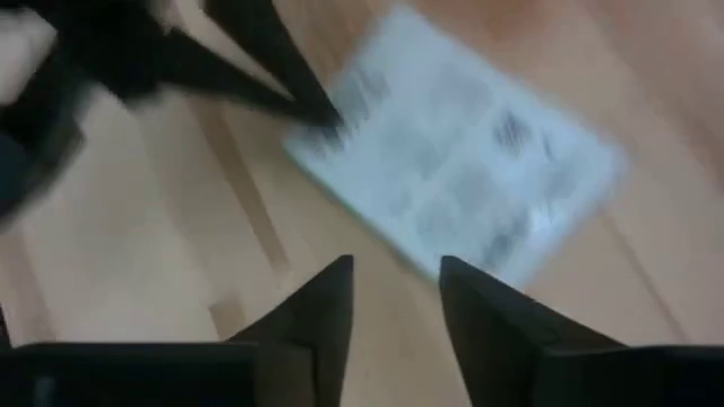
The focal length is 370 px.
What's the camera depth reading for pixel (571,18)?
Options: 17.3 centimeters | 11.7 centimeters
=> 17.3 centimeters
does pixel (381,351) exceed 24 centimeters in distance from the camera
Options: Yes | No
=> No
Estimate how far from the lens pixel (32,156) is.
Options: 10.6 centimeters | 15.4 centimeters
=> 10.6 centimeters
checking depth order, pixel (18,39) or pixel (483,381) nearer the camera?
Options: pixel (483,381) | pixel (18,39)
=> pixel (483,381)
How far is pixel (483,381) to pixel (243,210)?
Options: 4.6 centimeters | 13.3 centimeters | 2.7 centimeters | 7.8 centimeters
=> 13.3 centimeters
